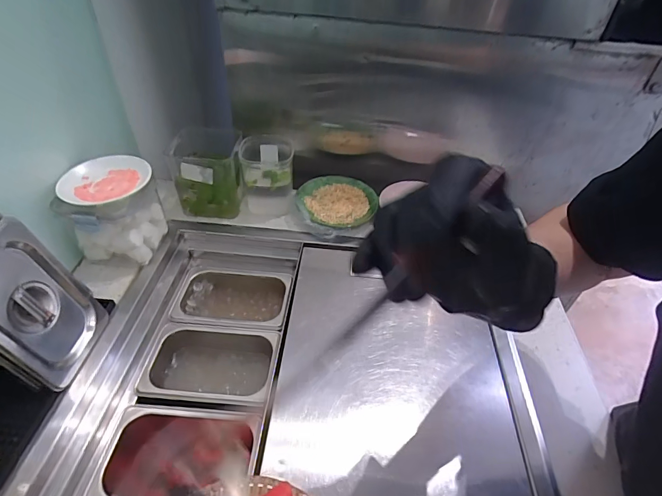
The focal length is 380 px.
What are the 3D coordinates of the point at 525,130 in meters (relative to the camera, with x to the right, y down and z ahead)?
(0.320, -0.194, 0.632)

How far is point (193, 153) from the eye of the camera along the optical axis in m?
0.669

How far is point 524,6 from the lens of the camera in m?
0.827

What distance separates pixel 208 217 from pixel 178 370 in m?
0.248

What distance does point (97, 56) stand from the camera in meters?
0.553

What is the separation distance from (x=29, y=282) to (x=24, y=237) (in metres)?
0.048

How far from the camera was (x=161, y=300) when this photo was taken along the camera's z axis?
566mm

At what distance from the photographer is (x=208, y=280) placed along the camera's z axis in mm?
622

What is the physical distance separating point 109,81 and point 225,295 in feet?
1.219

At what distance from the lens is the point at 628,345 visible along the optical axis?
1.345 m

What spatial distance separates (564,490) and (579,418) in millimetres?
89

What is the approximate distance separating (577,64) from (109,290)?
2.463 ft

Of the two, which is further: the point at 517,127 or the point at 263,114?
the point at 263,114

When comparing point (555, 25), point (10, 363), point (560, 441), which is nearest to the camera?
point (10, 363)

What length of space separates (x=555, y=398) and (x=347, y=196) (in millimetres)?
420

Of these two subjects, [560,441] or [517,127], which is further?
[517,127]

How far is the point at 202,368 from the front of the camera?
0.545m

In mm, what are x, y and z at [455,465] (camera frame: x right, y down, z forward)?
(126, 221, 391)

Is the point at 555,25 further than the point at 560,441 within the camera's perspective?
Yes

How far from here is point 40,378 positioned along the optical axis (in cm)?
40.0

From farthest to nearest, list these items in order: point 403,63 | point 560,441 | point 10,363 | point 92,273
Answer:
1. point 403,63
2. point 92,273
3. point 560,441
4. point 10,363

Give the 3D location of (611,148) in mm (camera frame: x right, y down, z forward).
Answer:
(467, -166, 640)

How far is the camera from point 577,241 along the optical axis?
313mm
